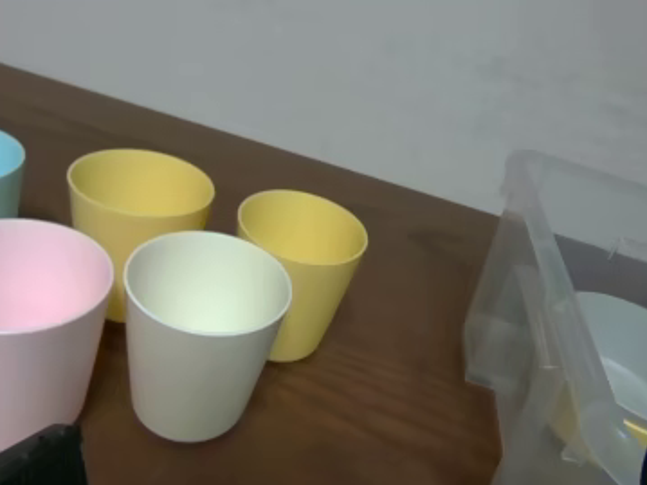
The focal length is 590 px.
**Check whether the spot at (382, 82) lies at a greater depth than the spot at (456, 327). Yes or no?**
Yes.

**How far off is the spot at (449, 273) from whoever took this picture, in metres? Use a full sentence.**
The spot at (449, 273) has a depth from the camera of 0.501 meters.

**Quick one: depth of the spot at (292, 357), in metres? Use a full sentence.**
The spot at (292, 357) sits 0.358 meters from the camera.

**Which one is farther, camera-wise: the spot at (150, 437) or the spot at (134, 164)? Use a full sentence.**
In terms of distance to the camera, between the spot at (150, 437) and the spot at (134, 164) the larger belongs to the spot at (134, 164).

**What's the depth of the spot at (586, 47) in this frame, in metres? Use a full sentence.**
Looking through the camera, the spot at (586, 47) is about 0.530 meters away.

**Please give distance of the spot at (586, 47) from the spot at (382, 82). Give it in metres. Use a full sentence.**
A straight line from the spot at (586, 47) to the spot at (382, 82) would be 0.193 meters long.

**How far is the spot at (134, 164) to the spot at (150, 437), in metres? Use a full sentence.**
The distance separating the spot at (134, 164) and the spot at (150, 437) is roughly 0.158 meters.

